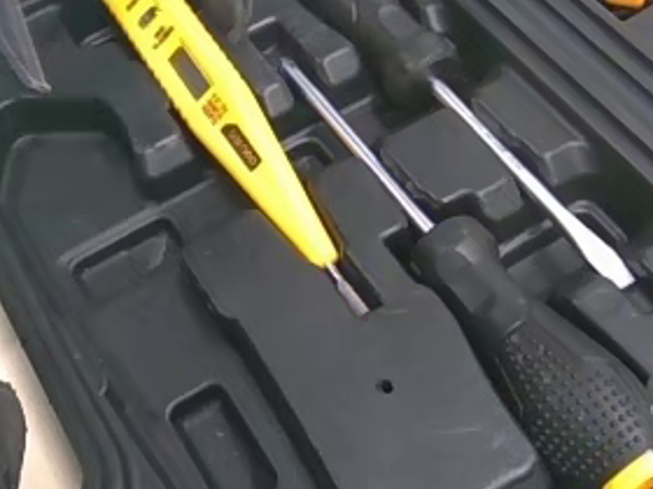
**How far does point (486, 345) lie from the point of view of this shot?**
20.3 centimeters

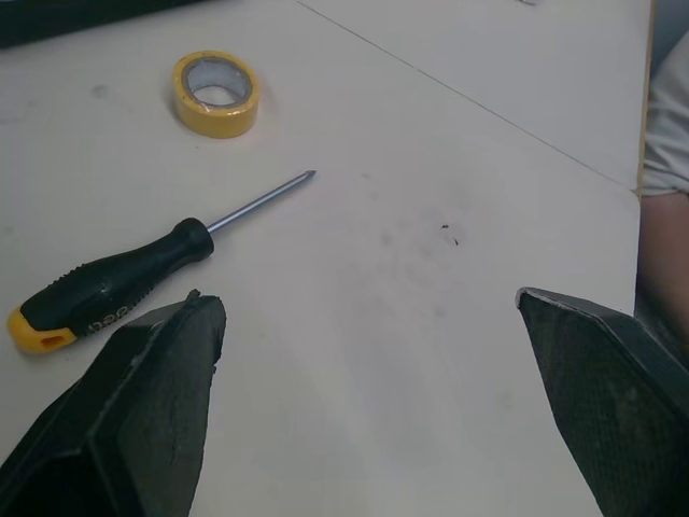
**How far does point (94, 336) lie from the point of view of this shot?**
17.6 centimeters

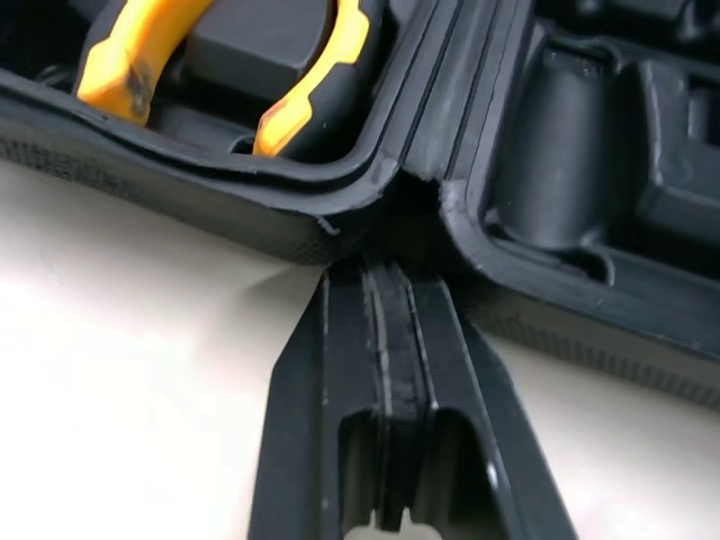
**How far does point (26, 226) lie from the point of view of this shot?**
9.8 centimeters

